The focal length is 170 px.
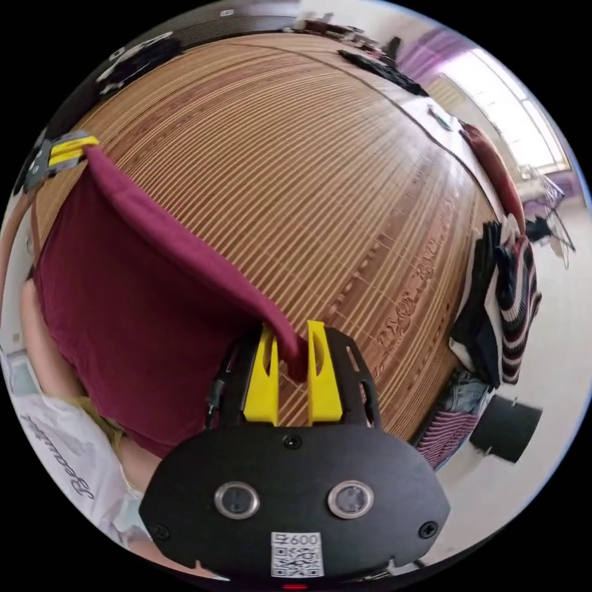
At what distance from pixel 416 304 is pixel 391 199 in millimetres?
201

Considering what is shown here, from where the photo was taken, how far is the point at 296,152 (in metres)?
0.224

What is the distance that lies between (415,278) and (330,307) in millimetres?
174

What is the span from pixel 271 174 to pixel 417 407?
1.660 feet

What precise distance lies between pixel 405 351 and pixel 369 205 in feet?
0.842

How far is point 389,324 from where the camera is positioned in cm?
25.1

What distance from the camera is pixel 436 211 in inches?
11.02

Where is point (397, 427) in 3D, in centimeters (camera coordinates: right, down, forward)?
(20.4, 24.7, 25.5)

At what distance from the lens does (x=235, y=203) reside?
21.0 centimetres

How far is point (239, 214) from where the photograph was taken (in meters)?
0.212

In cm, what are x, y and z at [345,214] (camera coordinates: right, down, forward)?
(8.0, -13.8, 24.5)

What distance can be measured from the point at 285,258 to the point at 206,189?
15.8cm

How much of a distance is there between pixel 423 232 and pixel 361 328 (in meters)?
0.236

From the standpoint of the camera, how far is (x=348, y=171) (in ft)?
0.804

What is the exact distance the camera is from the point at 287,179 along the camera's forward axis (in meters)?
0.224

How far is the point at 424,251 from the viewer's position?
0.268 m

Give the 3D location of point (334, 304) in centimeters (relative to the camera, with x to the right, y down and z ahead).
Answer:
(5.6, 0.3, 24.0)

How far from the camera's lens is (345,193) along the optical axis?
0.803 ft
